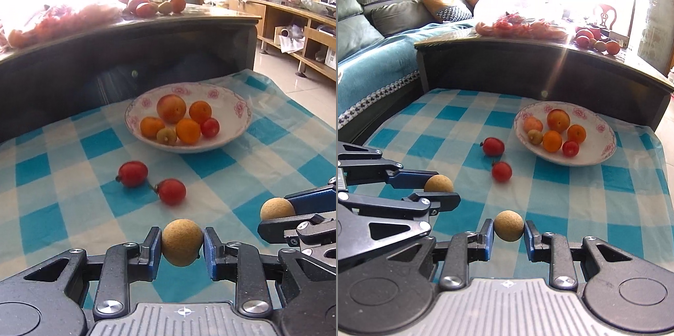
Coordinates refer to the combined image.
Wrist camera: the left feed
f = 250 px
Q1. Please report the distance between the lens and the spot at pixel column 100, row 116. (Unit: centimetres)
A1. Approximately 41.5 centimetres.

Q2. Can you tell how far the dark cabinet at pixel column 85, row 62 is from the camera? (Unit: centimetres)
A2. Approximately 36.8 centimetres.

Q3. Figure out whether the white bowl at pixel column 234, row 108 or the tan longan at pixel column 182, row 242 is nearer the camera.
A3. The tan longan.

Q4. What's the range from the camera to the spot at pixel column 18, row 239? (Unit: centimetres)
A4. Approximately 23.7 centimetres.

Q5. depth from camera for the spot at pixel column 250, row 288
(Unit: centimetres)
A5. Approximately 6.6 centimetres.

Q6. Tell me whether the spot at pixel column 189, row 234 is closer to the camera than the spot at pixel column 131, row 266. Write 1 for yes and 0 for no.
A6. 0

